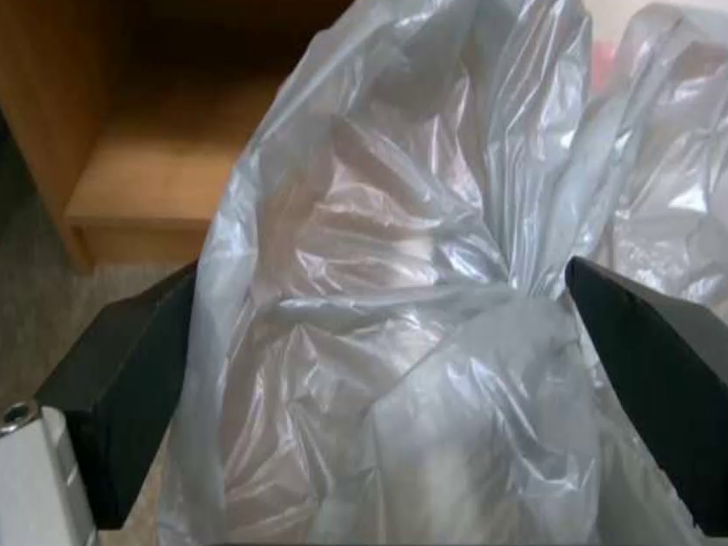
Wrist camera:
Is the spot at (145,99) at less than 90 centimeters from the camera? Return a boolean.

True

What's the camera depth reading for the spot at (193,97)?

About 48.2 centimeters

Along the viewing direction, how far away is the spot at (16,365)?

About 37.4 centimeters

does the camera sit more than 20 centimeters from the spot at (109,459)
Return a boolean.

False

